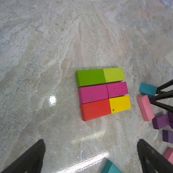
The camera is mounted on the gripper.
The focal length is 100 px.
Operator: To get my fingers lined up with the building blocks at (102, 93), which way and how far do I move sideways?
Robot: 2.3 centimeters right.
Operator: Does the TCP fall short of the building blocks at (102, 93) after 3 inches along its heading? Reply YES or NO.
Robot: YES.
